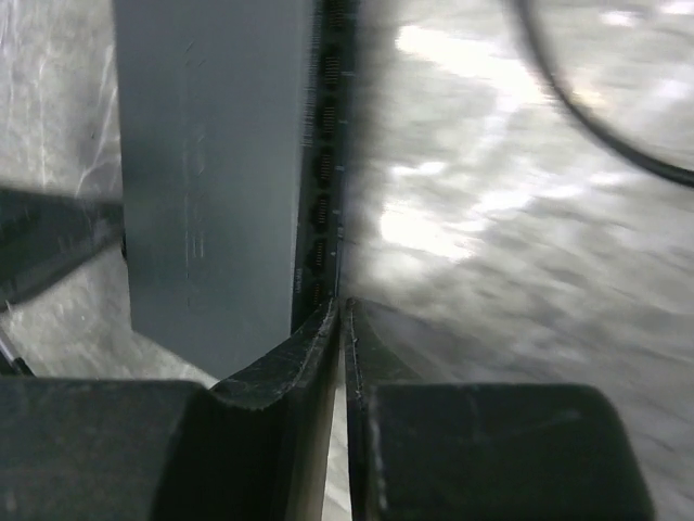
Find the distance between the surface at x=414, y=327 and the camera. Answer in inches.
5.5
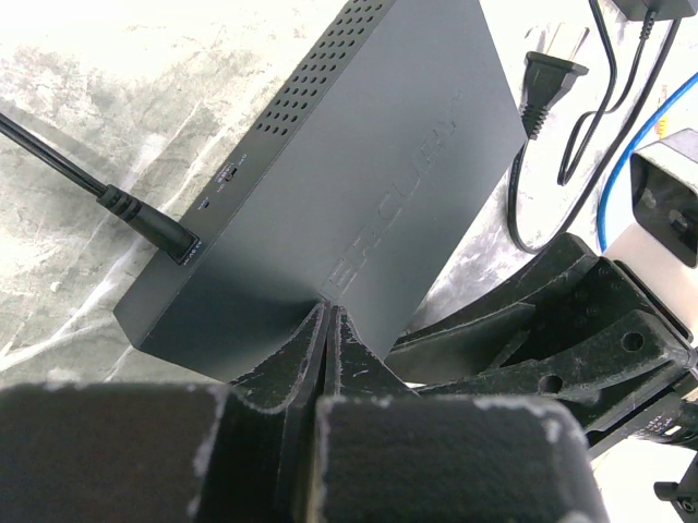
Find the distance between the surface at x=425, y=372 and the camera. Answer in inches.
8.4
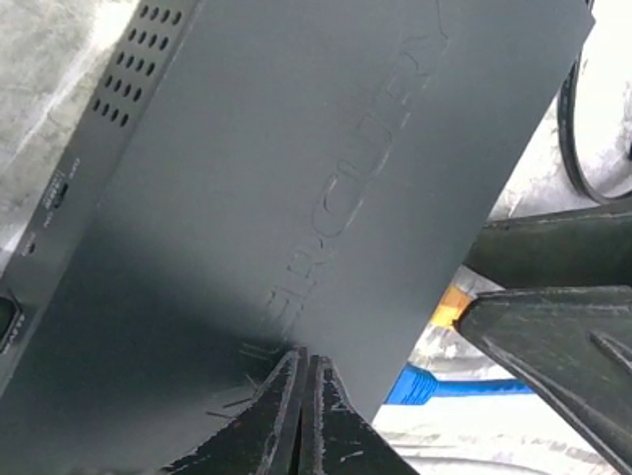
Find the distance between the surface at x=158, y=67 and the camera. Answer in inches.
4.4
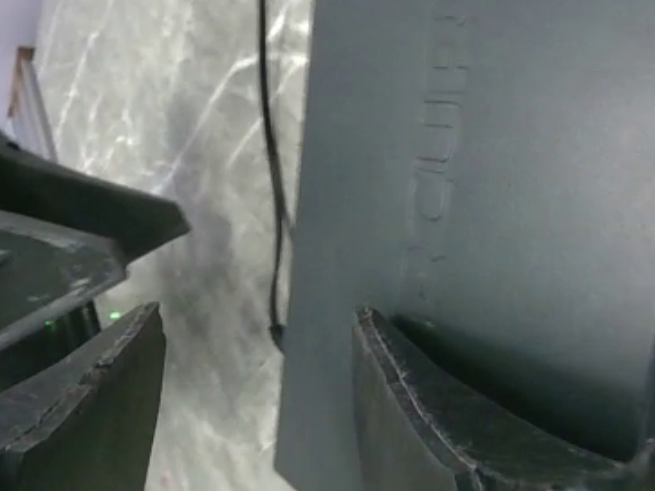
Find the distance between the surface at x=0, y=134 and the camera. Answer in inches.
10.8
